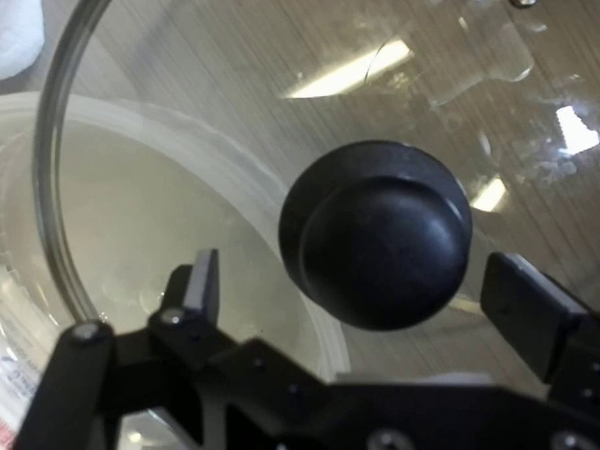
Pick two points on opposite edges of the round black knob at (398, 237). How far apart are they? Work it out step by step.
True size ≈ 5.9 cm
Opposite edges: (279, 222), (468, 247)
Size in the image = √((468 - 279)² + (247 - 222)²) = 191 px
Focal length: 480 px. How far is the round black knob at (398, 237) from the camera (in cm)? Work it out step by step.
Depth = focal length · true size / size in the image = 480 · 5.9 / 191 = 14.8 cm
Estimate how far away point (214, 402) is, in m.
0.095
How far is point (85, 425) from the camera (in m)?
0.083
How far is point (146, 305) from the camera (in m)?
0.295
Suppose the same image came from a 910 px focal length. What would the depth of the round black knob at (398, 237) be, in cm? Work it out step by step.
Depth = focal length · true size / size in the image = 910 · 5.9 / 191 = 28.1 cm
